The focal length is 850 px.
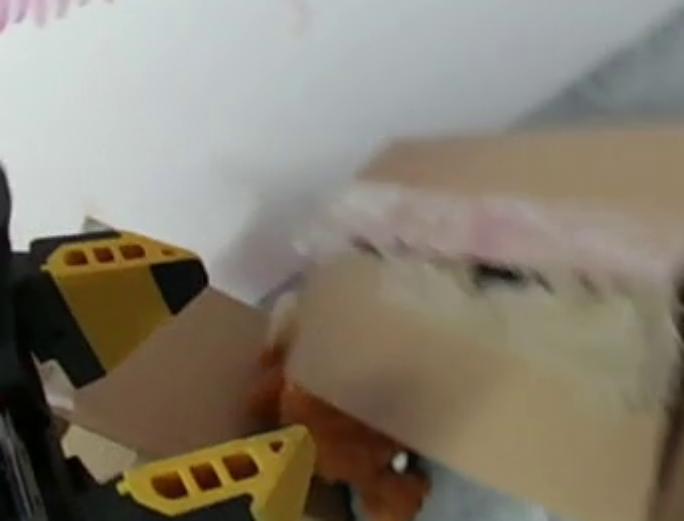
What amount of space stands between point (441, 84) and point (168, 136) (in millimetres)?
253

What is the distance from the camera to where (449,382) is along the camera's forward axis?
0.284m

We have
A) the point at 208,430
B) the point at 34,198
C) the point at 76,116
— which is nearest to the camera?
the point at 208,430

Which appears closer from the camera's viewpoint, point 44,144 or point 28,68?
point 28,68

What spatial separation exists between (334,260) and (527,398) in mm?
157

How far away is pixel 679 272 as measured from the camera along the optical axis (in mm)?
209

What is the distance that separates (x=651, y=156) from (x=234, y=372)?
1.402 ft

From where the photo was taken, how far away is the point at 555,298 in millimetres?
248

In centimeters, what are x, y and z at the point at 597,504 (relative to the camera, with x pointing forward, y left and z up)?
(21.0, -6.6, -6.6)

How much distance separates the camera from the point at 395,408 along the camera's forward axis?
0.306m

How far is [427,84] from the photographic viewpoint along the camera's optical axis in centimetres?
64.7

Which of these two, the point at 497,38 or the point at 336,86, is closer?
the point at 497,38

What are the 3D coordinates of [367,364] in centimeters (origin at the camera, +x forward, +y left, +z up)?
(33.3, -1.0, -4.1)

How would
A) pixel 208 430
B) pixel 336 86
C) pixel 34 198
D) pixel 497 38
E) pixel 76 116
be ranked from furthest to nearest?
pixel 34 198 > pixel 76 116 > pixel 336 86 > pixel 497 38 > pixel 208 430

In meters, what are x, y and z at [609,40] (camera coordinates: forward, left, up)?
(0.585, -0.195, 0.162)

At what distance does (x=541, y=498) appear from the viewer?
0.228 m

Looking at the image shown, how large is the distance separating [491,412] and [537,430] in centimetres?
2.3

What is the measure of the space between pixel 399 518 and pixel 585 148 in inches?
12.55

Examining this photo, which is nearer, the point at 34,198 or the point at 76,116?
the point at 76,116

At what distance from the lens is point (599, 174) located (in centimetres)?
26.8

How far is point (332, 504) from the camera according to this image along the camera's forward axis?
56.0 cm

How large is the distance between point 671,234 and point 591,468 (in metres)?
0.068

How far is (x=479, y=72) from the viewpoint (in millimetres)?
630
